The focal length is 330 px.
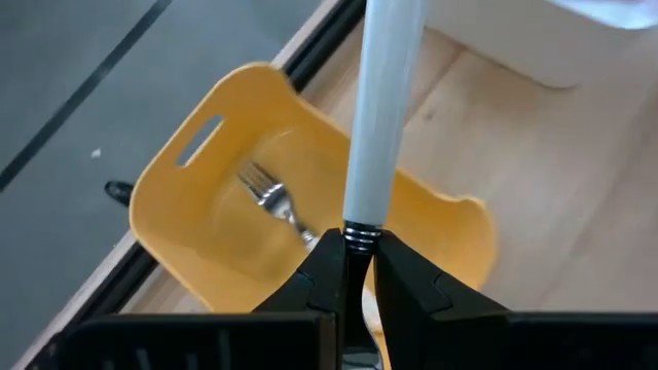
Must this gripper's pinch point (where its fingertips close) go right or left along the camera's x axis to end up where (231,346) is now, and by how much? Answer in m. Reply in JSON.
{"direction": "left", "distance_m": 0.021}

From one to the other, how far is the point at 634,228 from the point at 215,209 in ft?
1.035

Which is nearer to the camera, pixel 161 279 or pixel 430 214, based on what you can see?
pixel 430 214

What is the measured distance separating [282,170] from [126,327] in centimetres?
25.2

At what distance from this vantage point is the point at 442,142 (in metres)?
0.270

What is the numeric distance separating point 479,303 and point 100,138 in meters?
1.509

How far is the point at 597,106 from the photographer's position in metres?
0.255

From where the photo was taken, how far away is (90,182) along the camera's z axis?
1.232m

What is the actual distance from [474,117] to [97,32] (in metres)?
1.702

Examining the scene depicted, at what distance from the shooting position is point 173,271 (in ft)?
0.655

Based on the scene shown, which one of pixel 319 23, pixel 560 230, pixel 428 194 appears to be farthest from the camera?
pixel 319 23

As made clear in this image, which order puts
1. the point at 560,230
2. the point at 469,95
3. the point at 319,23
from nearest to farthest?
the point at 560,230 < the point at 469,95 < the point at 319,23

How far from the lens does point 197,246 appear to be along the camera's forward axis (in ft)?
0.818

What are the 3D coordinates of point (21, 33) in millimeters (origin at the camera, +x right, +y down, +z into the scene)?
(-1376, -686, 1467)

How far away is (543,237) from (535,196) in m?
0.031

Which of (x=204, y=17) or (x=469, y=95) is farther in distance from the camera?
(x=204, y=17)

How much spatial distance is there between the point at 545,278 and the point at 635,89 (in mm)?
162

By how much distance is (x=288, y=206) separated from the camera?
0.889ft

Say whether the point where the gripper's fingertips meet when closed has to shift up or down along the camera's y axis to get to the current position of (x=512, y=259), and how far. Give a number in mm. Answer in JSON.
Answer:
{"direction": "down", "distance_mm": 33}

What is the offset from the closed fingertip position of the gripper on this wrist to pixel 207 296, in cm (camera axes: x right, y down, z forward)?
(-8.3, 4.5, 8.4)

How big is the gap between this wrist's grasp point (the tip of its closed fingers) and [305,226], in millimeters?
161

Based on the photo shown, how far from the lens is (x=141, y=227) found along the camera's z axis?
214 mm

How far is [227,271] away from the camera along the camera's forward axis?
247mm

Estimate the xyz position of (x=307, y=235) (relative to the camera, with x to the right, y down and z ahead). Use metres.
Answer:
(-0.018, 0.038, 0.264)

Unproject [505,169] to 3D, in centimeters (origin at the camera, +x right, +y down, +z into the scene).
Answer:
(13.5, -1.5, 25.7)

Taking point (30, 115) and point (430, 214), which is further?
point (30, 115)

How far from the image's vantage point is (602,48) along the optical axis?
0.208 metres
